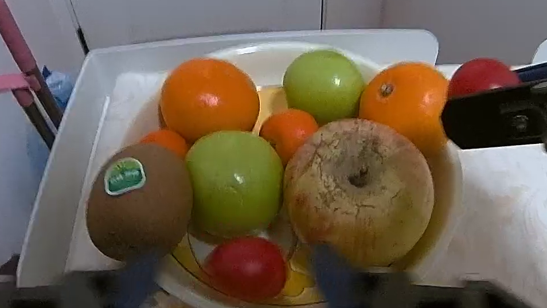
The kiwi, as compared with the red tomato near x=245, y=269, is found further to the left in the image.
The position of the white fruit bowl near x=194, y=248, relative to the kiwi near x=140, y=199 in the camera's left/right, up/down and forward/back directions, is 0.7 inches to the right, 1.3 inches down and 2.1 inches forward.
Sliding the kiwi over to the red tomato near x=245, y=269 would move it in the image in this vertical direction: down.
